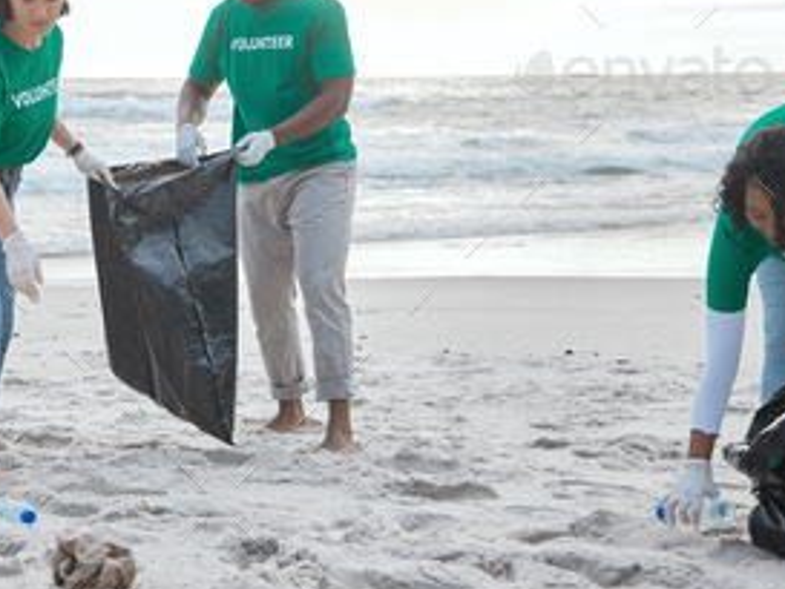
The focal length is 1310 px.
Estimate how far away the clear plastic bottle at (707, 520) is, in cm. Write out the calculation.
Edge pixels: (654, 516), (738, 516)
Physical size ≈ 19.3 cm
Size in the image = 738 − 654 = 84 px
Depth = focal length × physical size / size in the image = 1310 × 19.3 / 84 = 301.0 cm
